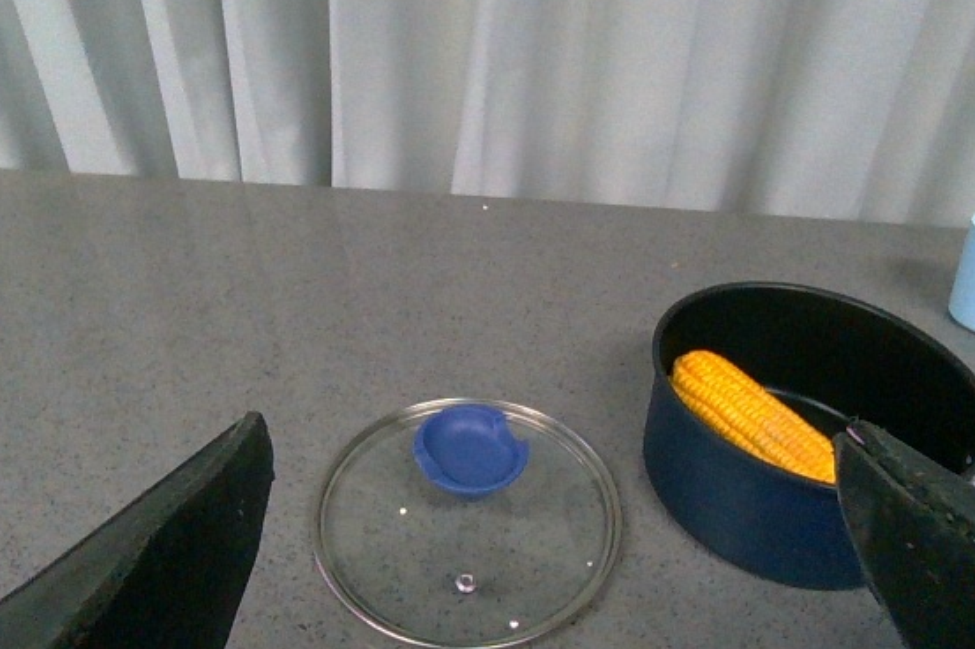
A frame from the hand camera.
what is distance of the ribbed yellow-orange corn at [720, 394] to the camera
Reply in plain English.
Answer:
Seen from the camera, the ribbed yellow-orange corn at [720, 394] lies at a depth of 39.2 cm.
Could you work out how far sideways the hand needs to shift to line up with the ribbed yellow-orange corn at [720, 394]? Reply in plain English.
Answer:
The lateral move that lines the hand up with the ribbed yellow-orange corn at [720, 394] is 12.4 cm right.
